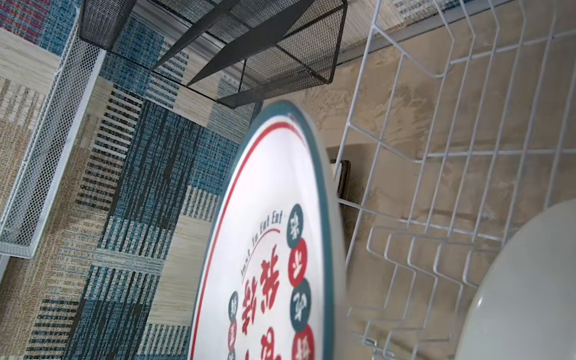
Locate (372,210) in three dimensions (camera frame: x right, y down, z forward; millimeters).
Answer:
(121, 41, 427)

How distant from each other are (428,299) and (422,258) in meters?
0.044

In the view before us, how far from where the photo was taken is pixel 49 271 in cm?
62.0

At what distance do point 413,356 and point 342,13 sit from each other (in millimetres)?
457

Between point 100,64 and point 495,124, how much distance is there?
0.627m

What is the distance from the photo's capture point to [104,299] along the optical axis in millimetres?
671

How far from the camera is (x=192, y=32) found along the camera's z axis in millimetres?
580

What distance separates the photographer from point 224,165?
2.722ft

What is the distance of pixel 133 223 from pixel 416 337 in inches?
24.65

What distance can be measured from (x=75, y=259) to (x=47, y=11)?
44.7 cm

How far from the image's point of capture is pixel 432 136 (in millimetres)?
390

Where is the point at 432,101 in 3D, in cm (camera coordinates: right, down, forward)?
(19.2, -9.6, 40.6)

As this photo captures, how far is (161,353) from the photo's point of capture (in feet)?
2.415

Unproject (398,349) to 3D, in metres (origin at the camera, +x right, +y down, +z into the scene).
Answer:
(0.129, 0.186, 0.335)

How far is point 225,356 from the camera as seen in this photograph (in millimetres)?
167

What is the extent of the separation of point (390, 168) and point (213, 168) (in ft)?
1.679

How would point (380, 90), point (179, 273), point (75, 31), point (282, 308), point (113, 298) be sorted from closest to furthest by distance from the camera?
1. point (282, 308)
2. point (380, 90)
3. point (75, 31)
4. point (113, 298)
5. point (179, 273)

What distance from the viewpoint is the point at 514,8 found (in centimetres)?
36.3

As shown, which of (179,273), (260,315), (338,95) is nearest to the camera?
(260,315)

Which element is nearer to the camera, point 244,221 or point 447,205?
point 244,221

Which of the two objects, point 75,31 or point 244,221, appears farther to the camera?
point 75,31

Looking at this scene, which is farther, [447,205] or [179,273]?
[179,273]

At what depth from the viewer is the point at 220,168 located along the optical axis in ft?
2.701
